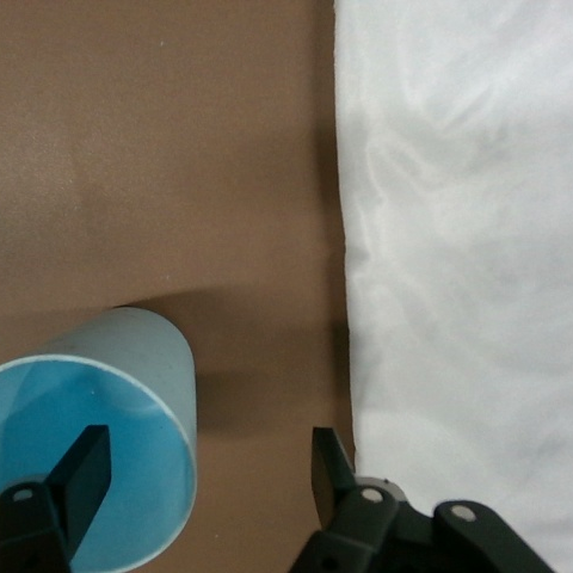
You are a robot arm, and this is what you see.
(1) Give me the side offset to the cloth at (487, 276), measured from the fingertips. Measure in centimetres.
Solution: right 12
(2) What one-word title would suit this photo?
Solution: Gripper
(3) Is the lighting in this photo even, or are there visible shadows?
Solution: There are visible soft shadows on the brown surface.
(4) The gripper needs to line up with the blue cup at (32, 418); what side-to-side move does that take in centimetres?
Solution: left 7
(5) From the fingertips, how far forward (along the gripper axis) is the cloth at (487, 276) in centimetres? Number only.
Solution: 4
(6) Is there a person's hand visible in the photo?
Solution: No, there is no hand in view.
